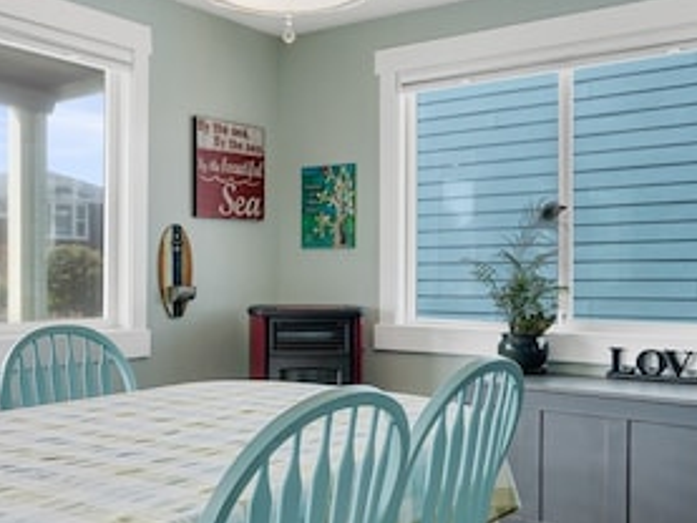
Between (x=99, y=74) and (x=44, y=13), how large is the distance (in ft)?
1.42

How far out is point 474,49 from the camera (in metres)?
3.91

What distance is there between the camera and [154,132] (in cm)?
373

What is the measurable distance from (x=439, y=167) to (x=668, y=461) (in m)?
1.69

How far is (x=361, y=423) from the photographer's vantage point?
81.5 inches

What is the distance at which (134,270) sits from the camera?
360 cm

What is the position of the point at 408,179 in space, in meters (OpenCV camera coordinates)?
(0.28, -0.39, 4.18)

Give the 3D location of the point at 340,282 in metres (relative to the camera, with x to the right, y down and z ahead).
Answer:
(-0.05, 0.11, 4.28)

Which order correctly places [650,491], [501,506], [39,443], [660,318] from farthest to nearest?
[660,318] → [650,491] → [501,506] → [39,443]

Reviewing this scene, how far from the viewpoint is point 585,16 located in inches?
145

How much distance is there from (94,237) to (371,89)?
1.53 meters

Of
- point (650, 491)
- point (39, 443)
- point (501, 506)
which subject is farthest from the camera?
point (650, 491)

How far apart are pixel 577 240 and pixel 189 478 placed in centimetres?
261

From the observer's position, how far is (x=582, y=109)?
379 cm

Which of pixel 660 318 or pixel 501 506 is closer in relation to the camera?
pixel 501 506

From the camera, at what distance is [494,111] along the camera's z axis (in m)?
3.99

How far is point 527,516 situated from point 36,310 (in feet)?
6.77

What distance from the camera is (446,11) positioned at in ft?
13.1

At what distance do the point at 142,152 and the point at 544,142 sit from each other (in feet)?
5.78

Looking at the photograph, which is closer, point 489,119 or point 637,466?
point 637,466

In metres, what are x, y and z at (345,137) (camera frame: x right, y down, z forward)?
(-0.03, -0.62, 4.27)

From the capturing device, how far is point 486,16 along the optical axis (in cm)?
390

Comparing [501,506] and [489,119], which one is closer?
[501,506]
